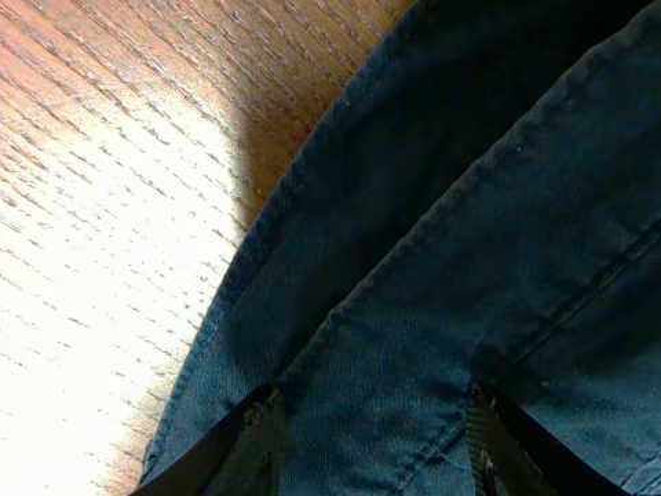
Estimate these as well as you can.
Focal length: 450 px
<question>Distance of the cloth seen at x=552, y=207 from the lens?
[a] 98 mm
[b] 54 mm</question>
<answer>a</answer>
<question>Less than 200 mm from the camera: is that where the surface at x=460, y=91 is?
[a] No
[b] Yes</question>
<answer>b</answer>
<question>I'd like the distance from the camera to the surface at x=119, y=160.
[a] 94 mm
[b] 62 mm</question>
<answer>a</answer>
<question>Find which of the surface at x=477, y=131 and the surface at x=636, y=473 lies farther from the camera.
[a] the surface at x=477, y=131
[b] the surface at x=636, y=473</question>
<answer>b</answer>
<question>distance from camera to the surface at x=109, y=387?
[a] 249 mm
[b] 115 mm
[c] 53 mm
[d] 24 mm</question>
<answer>b</answer>
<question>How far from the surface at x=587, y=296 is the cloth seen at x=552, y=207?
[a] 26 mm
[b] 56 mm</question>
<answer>a</answer>
